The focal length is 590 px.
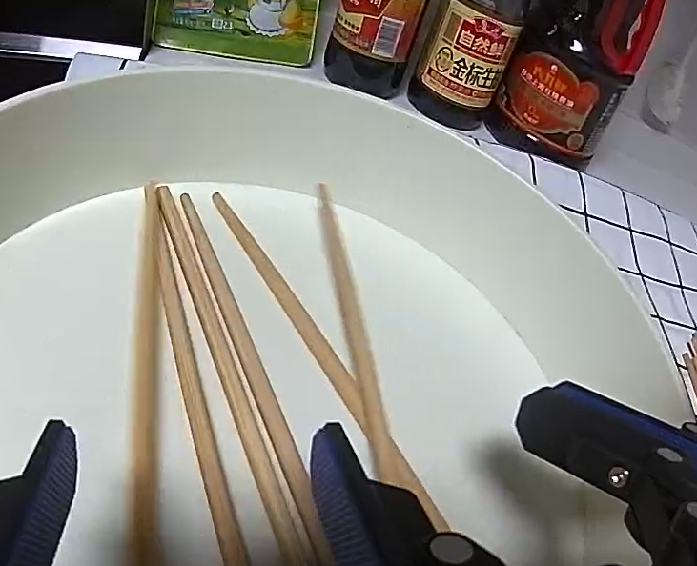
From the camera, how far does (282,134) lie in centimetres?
26.3

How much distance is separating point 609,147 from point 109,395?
1.775 ft

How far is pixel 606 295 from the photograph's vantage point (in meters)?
0.23

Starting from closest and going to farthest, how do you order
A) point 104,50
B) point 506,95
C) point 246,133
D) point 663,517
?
1. point 663,517
2. point 246,133
3. point 104,50
4. point 506,95

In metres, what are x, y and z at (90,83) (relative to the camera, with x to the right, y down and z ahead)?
(-0.098, -0.080, 0.204)

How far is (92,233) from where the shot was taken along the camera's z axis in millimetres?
225

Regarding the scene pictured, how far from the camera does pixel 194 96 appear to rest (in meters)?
0.24

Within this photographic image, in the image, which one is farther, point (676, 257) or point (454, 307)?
point (676, 257)

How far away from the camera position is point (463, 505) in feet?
0.66

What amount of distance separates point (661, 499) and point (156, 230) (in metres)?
0.21

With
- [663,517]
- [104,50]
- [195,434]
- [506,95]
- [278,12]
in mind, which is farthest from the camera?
[506,95]

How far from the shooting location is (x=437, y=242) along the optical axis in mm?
283

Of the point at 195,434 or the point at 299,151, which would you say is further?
the point at 299,151

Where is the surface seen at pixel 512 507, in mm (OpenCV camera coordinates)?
(67, 84, 208)

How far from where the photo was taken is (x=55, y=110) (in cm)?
19.8

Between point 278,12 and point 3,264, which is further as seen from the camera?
point 278,12

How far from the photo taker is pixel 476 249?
0.900 feet

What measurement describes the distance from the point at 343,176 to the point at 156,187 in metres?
0.09

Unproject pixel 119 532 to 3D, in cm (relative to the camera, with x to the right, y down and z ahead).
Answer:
(-6.4, 7.5, 15.2)

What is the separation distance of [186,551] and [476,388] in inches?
5.37

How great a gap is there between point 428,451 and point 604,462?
0.09 metres

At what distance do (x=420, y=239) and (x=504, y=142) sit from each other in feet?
0.72

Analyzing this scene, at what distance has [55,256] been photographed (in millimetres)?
211
